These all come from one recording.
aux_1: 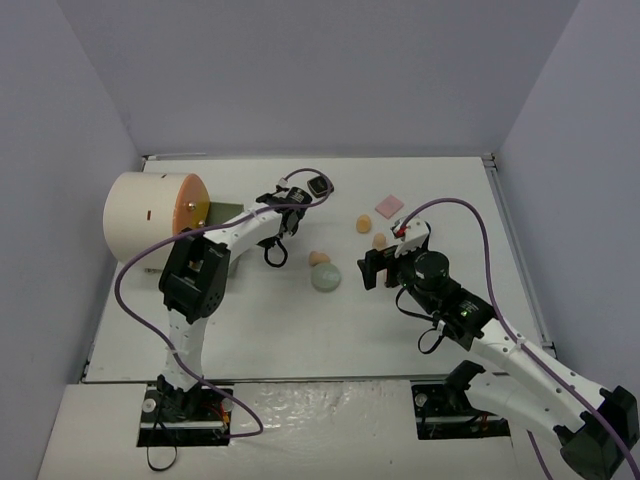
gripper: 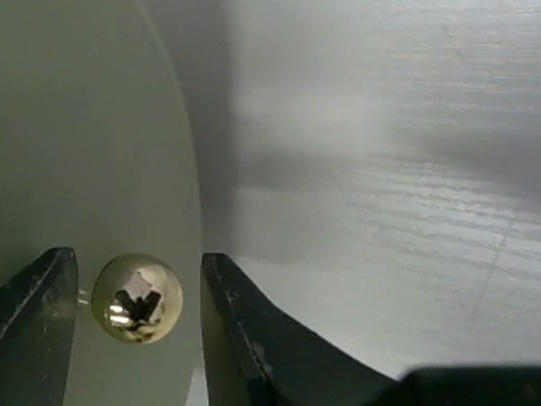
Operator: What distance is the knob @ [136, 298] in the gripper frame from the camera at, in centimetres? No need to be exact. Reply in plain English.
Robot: It's roughly 16 cm from the lens.
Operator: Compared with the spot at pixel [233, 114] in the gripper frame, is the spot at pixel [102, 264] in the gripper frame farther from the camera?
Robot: No
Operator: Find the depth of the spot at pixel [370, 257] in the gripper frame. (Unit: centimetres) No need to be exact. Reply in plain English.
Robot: Roughly 19 cm from the viewpoint.
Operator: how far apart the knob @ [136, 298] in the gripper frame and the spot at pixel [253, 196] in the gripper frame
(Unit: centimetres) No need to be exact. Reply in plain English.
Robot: Close to 6 cm.
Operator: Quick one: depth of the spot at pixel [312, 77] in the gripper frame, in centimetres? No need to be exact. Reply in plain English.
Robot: Its depth is about 18 cm.
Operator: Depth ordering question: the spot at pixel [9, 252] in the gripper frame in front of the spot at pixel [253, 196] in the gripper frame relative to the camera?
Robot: Yes
